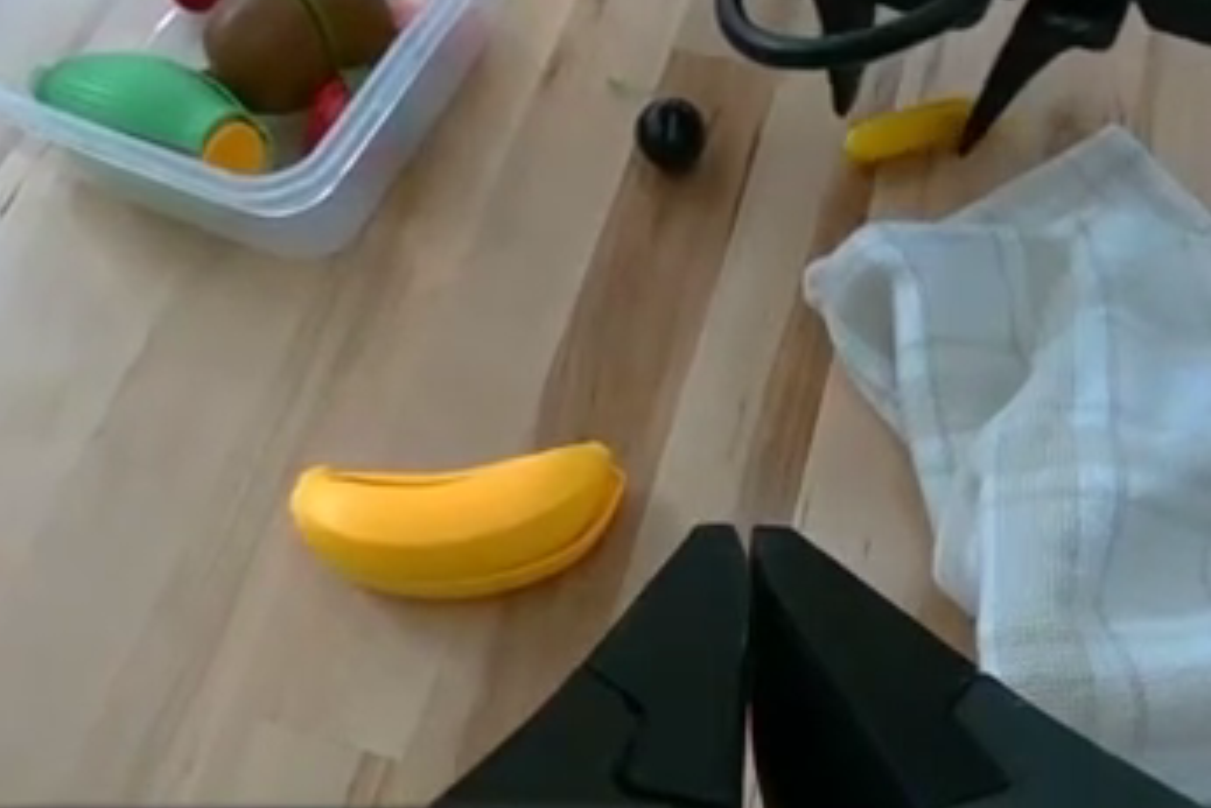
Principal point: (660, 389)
### Find the small round black berry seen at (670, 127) in the camera frame (x right, y down, z forward) and report its coordinates in cm.
0.4, -9.1, 39.8

### What is the position of the banana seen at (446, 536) expressed in the camera frame? Axes: x right, y down, z forward. Answer in cm.
-5.9, 4.1, 31.5

